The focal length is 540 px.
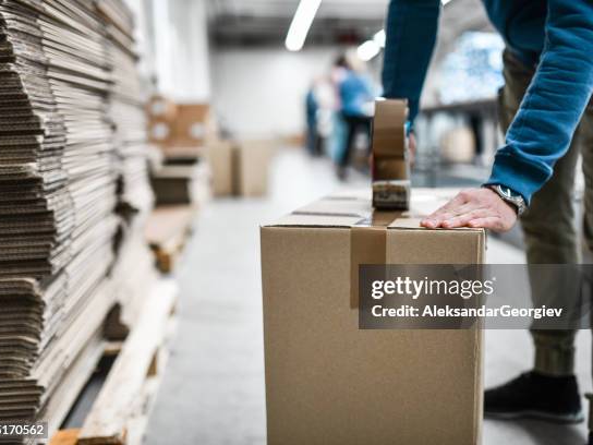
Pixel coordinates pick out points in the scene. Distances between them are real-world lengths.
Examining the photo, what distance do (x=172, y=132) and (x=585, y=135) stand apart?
424 cm

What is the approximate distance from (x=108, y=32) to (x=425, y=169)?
15.3 feet

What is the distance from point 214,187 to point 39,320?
16.4 ft

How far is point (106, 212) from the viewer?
1755 mm

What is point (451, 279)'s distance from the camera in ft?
2.95

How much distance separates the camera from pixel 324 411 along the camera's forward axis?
993 mm

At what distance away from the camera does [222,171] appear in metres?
6.04

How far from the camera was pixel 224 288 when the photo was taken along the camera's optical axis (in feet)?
9.00

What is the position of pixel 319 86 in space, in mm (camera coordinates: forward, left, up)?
(12482, -545, 3156)

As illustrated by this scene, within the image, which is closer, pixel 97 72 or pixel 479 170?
pixel 97 72

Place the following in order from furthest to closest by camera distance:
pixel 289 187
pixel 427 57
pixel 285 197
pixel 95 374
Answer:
pixel 289 187 > pixel 285 197 > pixel 95 374 > pixel 427 57

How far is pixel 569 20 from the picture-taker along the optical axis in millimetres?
949

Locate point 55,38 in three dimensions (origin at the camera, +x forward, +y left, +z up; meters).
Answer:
(1.26, 0.56, 0.43)

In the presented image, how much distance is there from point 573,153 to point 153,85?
4.41 m

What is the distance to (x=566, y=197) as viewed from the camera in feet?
4.48

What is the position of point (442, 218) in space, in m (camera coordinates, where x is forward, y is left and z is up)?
(0.90, -0.25, 0.01)

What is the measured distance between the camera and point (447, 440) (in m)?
0.96

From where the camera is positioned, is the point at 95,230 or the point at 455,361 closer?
the point at 455,361

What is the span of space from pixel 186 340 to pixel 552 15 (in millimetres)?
1629

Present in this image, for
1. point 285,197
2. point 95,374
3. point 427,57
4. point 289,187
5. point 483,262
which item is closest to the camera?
point 483,262

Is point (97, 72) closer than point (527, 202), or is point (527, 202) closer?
point (527, 202)

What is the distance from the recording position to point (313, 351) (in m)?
0.97

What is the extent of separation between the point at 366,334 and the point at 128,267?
129 centimetres
